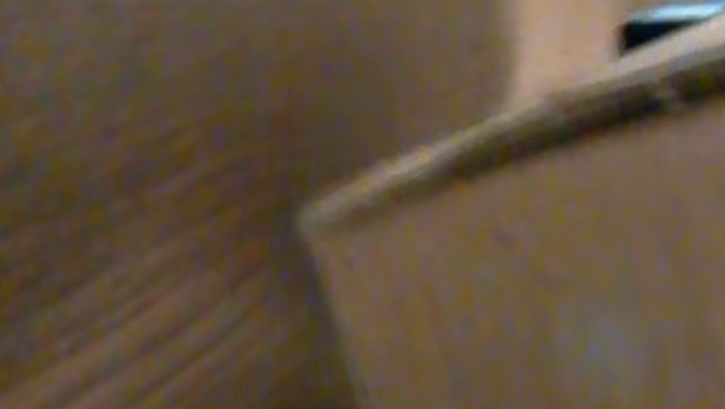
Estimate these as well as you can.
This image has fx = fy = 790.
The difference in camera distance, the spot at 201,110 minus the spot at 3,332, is 3.8cm.
